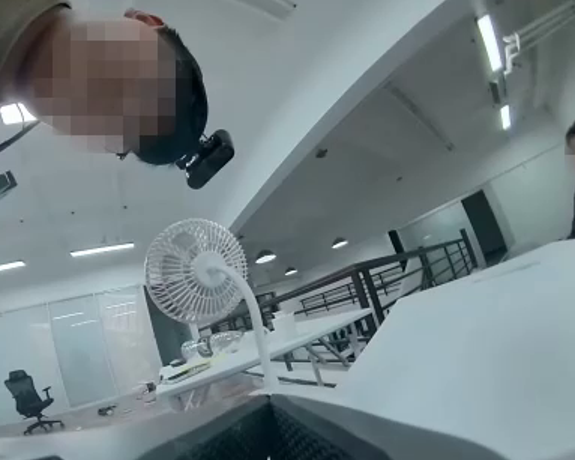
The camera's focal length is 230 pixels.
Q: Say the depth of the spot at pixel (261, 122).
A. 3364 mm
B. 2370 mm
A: B
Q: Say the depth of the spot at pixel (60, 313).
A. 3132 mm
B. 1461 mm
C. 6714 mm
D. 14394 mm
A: A
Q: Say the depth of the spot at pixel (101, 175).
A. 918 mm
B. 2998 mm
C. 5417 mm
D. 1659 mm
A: B
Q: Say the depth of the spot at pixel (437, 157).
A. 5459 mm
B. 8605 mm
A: A
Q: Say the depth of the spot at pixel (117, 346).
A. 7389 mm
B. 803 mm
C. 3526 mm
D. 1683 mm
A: C
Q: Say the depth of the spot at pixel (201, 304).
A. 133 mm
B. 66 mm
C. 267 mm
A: C
